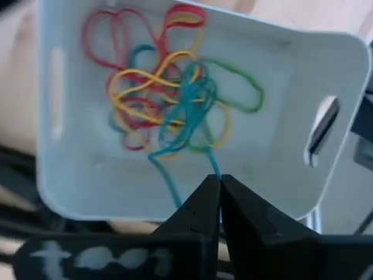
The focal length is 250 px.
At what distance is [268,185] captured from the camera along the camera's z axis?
232 mm

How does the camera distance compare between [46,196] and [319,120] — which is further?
[319,120]

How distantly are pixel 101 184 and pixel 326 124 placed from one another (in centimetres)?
23.5

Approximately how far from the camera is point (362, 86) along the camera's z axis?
0.535 ft

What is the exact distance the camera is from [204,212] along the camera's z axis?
0.070m

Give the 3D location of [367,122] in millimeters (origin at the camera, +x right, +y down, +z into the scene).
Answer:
(455, -44, 606)

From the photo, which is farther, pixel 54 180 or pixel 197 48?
pixel 197 48

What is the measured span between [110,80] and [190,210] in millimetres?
165

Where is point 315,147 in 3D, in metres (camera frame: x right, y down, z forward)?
(0.144, 0.008, 0.273)

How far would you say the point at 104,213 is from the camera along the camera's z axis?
0.172 m

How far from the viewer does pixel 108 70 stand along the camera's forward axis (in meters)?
0.207

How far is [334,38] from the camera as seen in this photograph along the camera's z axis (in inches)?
6.31

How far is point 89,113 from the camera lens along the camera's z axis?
0.212 meters

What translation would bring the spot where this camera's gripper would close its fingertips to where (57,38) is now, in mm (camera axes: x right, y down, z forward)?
(-86, -76, 33)

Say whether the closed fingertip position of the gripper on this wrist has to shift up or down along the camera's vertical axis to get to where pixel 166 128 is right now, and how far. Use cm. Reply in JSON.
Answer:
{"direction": "up", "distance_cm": 3.0}

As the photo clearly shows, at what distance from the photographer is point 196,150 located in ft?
0.799

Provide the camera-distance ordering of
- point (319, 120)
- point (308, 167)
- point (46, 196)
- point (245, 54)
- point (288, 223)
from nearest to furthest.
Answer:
point (288, 223), point (46, 196), point (308, 167), point (245, 54), point (319, 120)

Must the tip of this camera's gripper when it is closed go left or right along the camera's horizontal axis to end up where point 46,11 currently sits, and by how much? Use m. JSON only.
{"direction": "left", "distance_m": 0.083}

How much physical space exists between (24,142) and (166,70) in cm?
13.5

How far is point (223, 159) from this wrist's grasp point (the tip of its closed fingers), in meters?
0.145

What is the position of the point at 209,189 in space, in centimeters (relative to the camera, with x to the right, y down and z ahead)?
(0.8, 1.7, 8.8)

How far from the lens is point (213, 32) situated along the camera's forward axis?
21.3cm

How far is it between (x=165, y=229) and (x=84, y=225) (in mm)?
204

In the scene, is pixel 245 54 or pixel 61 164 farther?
pixel 245 54

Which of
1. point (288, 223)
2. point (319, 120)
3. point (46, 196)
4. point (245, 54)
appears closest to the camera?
point (288, 223)

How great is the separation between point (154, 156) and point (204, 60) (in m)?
0.098

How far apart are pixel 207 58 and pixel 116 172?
4.93 inches
